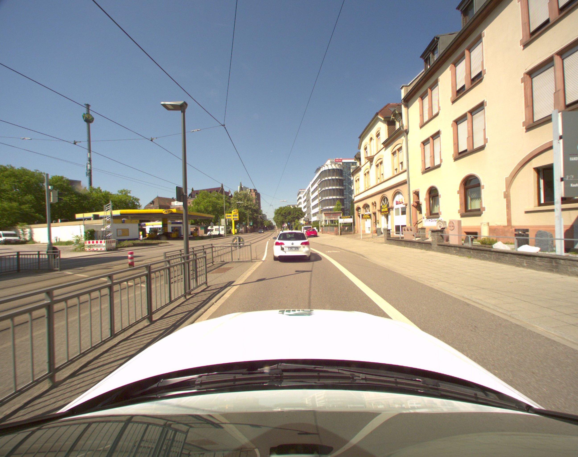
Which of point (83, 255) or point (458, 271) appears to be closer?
point (458, 271)

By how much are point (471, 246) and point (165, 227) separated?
196ft

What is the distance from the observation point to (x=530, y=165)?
6424 mm

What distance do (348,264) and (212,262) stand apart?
201 inches

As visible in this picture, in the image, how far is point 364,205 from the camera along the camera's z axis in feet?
96.7

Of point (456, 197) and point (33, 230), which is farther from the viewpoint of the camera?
point (33, 230)

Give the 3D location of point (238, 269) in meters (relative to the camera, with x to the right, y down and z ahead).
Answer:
(-2.06, 1.57, 8.16)

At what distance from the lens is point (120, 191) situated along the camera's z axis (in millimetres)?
73721

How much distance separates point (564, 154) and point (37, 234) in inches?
2526

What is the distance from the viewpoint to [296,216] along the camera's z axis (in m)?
72.5

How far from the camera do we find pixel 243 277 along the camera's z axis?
6.73 meters

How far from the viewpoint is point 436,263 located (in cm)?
792

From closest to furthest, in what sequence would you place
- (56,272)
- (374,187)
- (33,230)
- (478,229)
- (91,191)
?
(56,272) → (478,229) → (374,187) → (33,230) → (91,191)

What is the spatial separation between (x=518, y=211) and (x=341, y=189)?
62135mm

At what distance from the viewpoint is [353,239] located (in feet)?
70.9

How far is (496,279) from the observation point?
541cm

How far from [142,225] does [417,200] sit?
74893 mm

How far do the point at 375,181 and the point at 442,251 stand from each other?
16.8 metres

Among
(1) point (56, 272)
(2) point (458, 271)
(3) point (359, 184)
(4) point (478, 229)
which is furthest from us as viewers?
(3) point (359, 184)

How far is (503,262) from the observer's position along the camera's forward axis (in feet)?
22.5

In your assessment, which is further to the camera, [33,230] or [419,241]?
[33,230]

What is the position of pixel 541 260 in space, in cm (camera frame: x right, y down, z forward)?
(666, 86, 579)

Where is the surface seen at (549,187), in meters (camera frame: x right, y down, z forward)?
(7.53, -1.14, 6.35)
